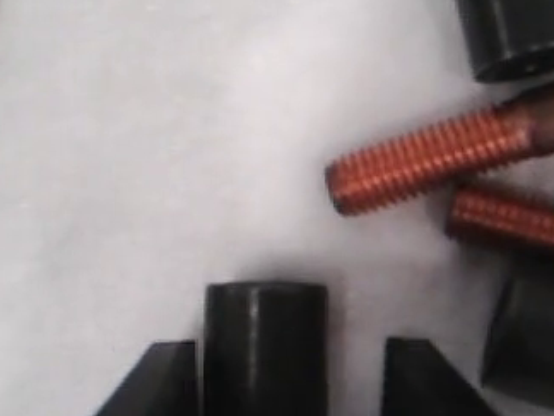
Q: Work out how far the spot at 118,350 is from the camera's viewpoint.
[1] 97.4 cm
[2] 13.2 cm
[3] 25.7 cm
[4] 50.1 cm
A: [2] 13.2 cm
Q: From this vantage point, how far off is the spot at 144,83?
[1] 13.3 cm
[2] 24.3 cm
A: [1] 13.3 cm
Q: What depth would a depth sensor at the camera report for the spot at 409,329?
[1] 25.1 cm
[2] 12.5 cm
A: [2] 12.5 cm
